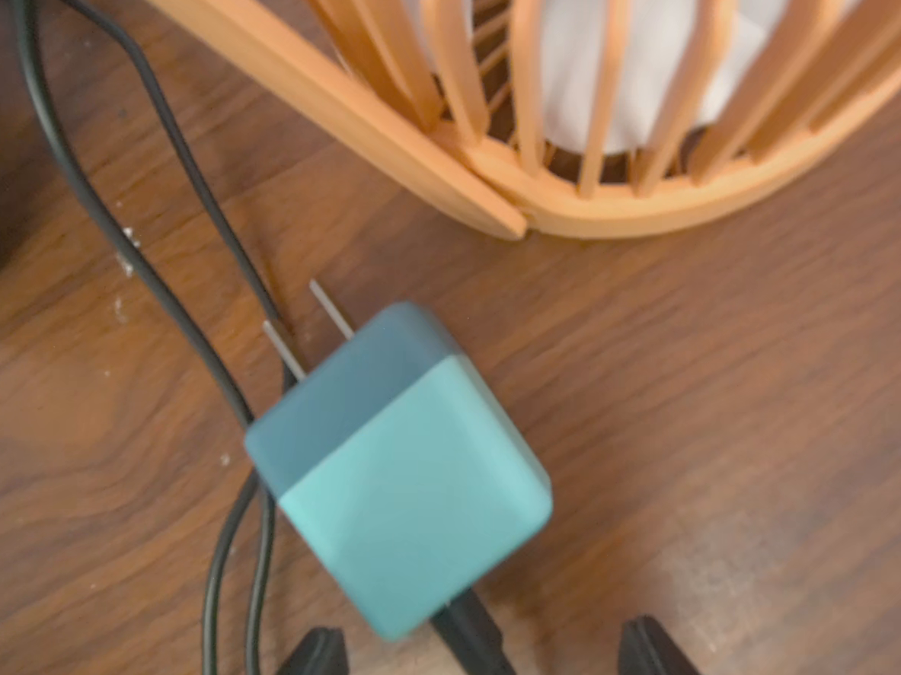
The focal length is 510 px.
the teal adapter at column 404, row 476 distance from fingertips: 3.7 centimetres.
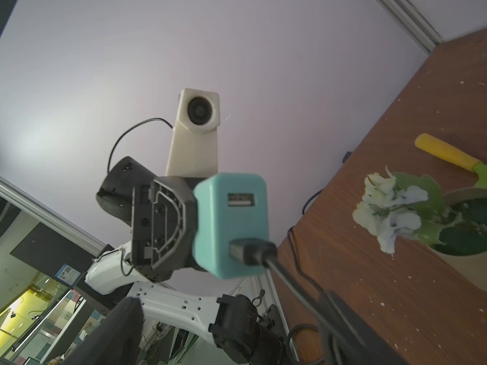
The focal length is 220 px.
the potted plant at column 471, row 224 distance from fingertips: 28.6 centimetres.
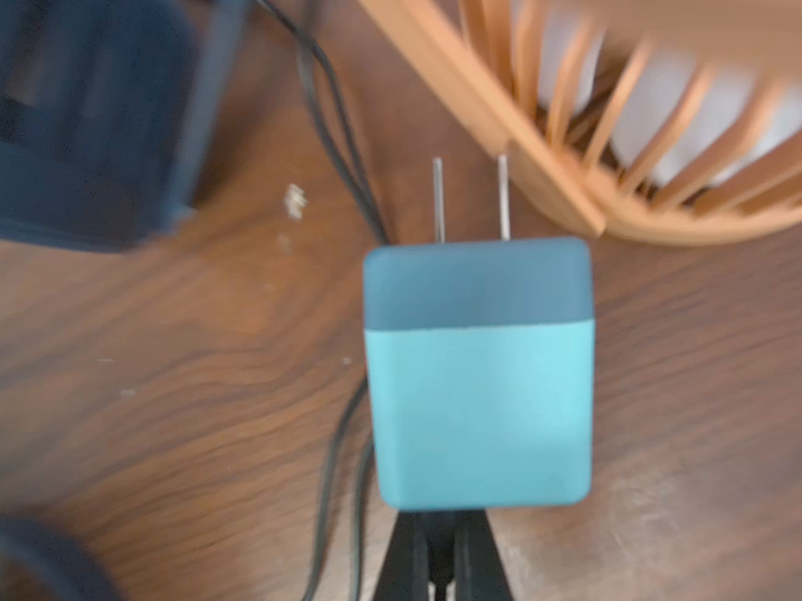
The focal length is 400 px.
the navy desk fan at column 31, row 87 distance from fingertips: 12.8 centimetres.
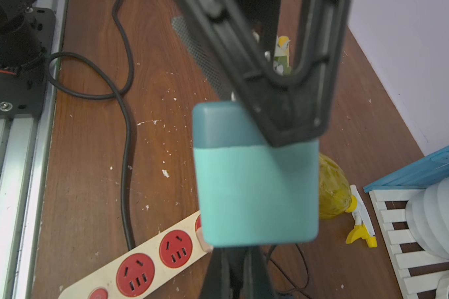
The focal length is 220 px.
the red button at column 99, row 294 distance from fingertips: 20.7 centimetres.
